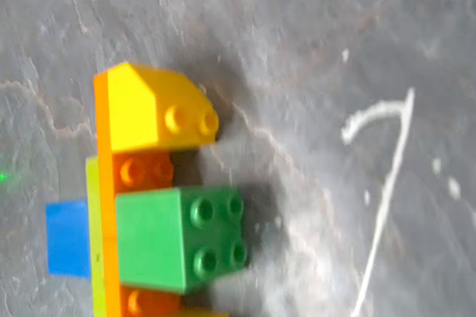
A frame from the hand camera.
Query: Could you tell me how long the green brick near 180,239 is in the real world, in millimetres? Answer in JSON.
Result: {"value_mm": 47}
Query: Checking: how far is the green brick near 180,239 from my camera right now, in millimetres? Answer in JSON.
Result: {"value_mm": 138}
